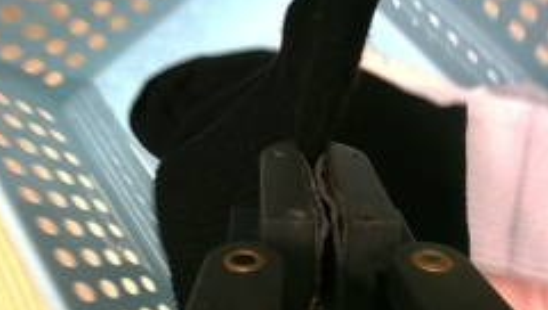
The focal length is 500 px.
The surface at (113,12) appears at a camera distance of 24.6 cm.
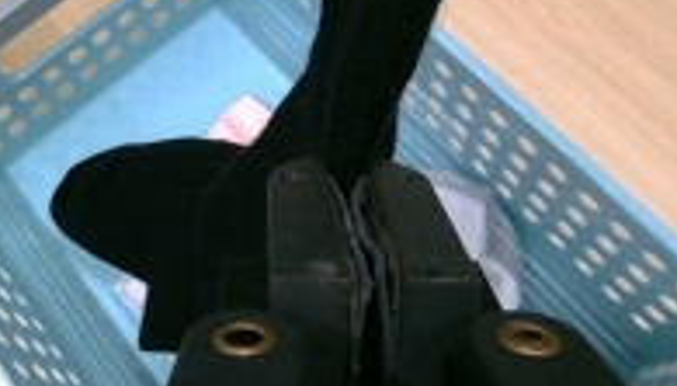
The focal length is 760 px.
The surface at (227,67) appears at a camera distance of 38.7 cm.
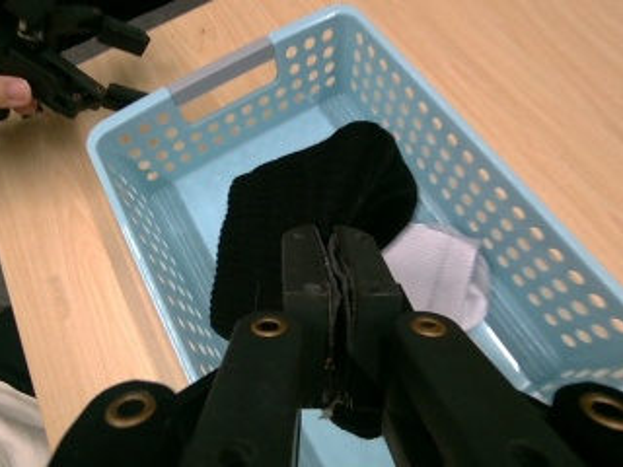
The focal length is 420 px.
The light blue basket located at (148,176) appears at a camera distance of 32.3 cm.
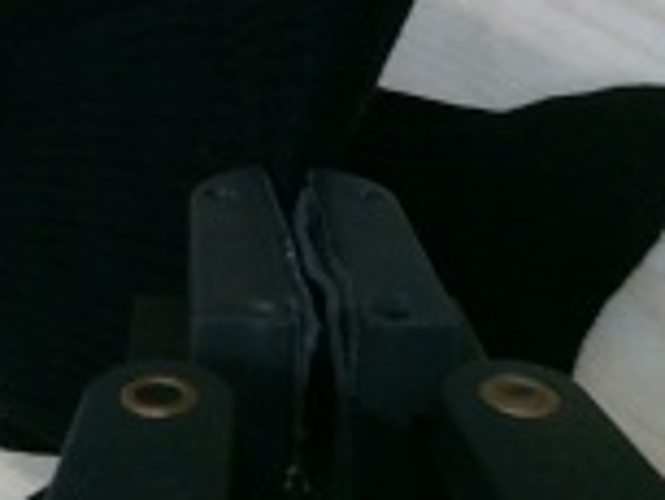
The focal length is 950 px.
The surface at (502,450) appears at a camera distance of 6.7 cm.
